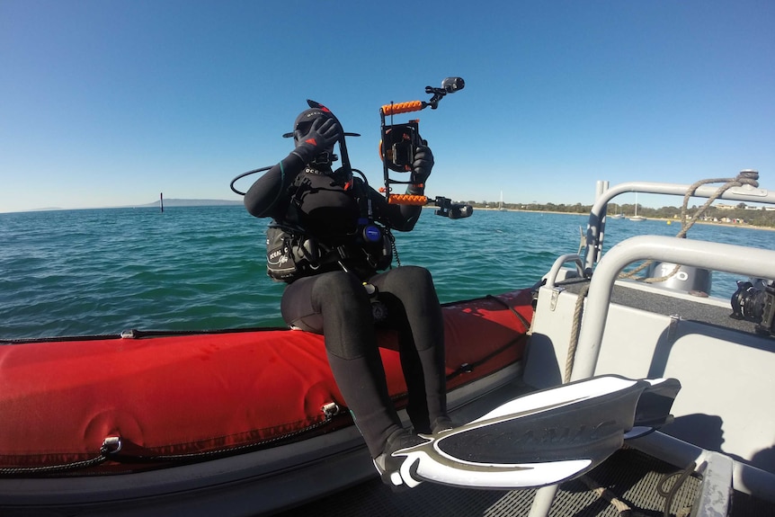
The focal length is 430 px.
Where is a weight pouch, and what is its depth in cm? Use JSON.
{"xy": [289, 254], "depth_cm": 145.1}
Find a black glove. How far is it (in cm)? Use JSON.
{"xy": [317, 139], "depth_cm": 146.8}
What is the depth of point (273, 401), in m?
1.15
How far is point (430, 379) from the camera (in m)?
1.16
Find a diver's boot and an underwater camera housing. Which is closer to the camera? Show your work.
Diver's boot: pixel (396, 461), depth ≈ 97.0 cm
Underwater camera housing: pixel (406, 149), depth ≈ 150.3 cm
Compare the depths: 97.0 < 150.3
Closer: diver's boot
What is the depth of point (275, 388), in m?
1.16
